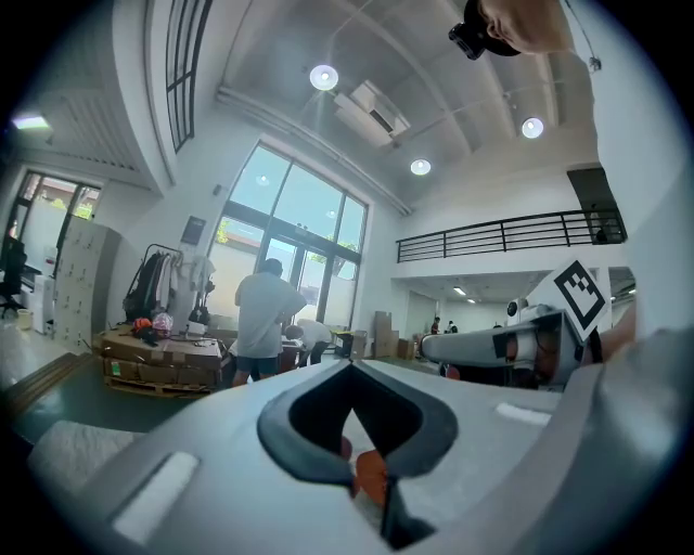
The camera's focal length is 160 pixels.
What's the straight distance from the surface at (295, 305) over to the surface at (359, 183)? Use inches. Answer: 163.4in
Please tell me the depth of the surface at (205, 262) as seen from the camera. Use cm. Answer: 189.8cm
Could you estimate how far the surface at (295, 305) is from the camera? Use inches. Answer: 56.9in
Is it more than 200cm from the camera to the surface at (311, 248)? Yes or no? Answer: yes
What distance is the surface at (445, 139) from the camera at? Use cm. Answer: 327.0cm
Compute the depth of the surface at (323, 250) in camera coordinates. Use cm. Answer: 382.2cm
